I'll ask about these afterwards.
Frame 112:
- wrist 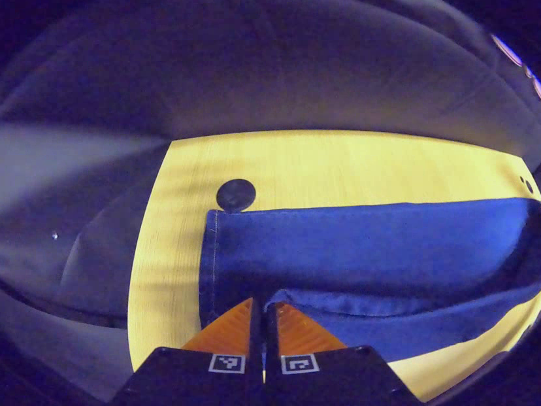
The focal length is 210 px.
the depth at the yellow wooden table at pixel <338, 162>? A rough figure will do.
29 cm

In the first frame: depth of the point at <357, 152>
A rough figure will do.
30 cm

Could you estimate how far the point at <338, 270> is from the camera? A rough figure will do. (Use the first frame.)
22 cm

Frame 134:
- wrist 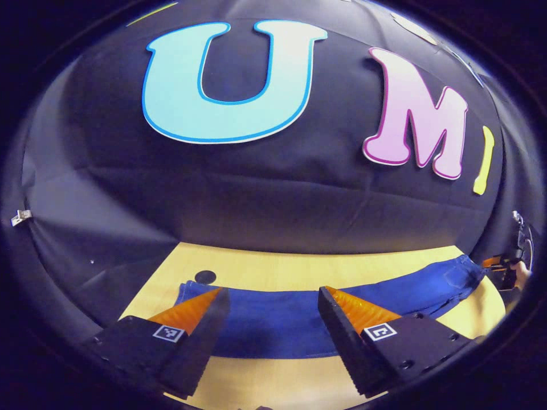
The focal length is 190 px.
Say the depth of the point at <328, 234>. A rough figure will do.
43 cm

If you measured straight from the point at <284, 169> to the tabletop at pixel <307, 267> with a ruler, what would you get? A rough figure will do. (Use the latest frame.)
30 cm

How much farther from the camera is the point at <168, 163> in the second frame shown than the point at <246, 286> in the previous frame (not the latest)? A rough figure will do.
10 cm

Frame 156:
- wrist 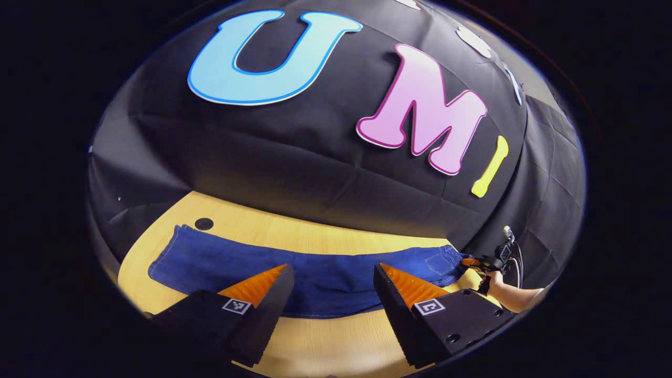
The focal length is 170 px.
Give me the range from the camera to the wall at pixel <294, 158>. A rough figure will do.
35 cm

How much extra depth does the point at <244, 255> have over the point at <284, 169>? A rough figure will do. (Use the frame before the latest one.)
16 cm

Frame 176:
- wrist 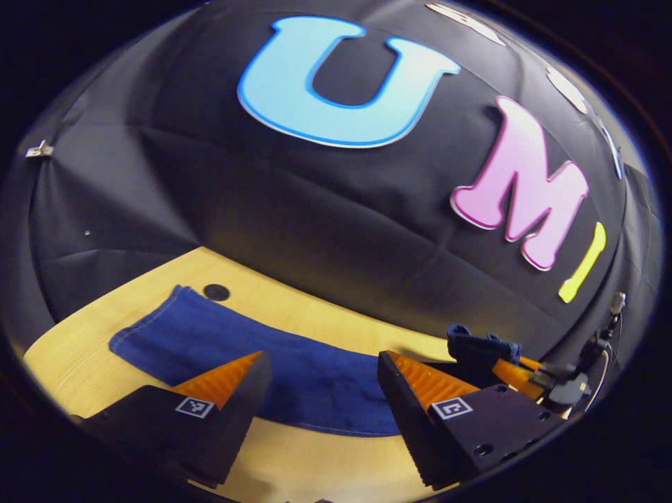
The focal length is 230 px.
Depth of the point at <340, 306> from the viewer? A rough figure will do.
49 cm

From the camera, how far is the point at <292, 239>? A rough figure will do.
41 cm

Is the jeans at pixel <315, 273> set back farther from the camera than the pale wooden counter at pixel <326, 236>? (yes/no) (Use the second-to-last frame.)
no

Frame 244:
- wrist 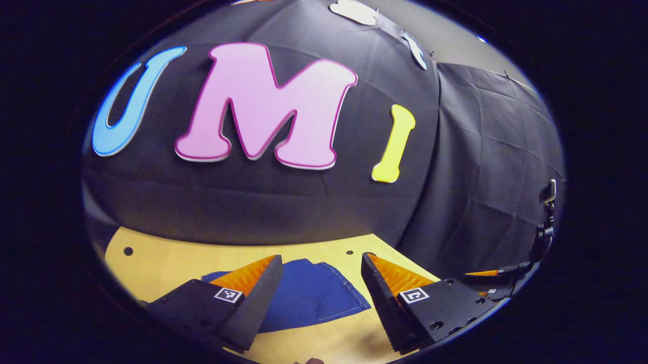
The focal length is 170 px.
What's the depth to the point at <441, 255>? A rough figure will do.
63 cm

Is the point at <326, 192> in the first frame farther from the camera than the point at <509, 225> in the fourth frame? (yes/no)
no

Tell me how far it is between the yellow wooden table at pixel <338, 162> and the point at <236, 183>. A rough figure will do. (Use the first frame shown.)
15 cm

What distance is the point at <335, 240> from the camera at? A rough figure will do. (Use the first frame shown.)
24 cm

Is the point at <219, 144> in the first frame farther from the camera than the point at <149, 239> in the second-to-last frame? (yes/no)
no

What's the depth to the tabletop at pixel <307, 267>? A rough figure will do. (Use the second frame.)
45 cm

